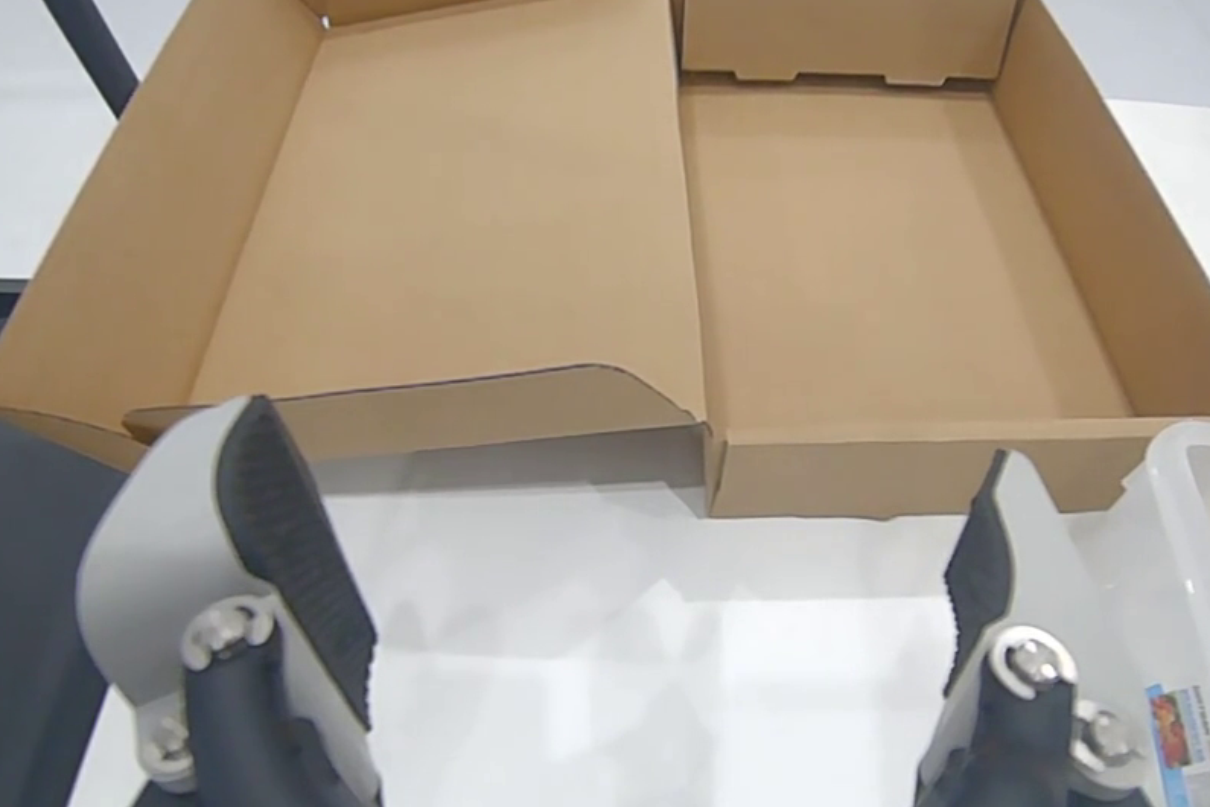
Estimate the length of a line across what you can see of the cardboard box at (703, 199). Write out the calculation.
Actual size ~ 46.0 cm
Edge pixels: (106, 151), (1183, 239)
Size in pixels = sqrt((1183 - 106)**2 + (239 - 151)**2) = 1081 px
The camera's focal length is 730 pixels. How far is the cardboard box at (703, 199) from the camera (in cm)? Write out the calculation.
Distance = focal length * actual size / size in pixels = 730 * 46.0 / 1081 = 31.1 cm
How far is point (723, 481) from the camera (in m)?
0.273
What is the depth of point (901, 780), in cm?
25.2
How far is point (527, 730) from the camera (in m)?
0.261
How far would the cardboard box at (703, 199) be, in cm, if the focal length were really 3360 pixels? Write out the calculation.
Distance = focal length * actual size / size in pixels = 3360 * 46.0 / 1081 = 143.0 cm
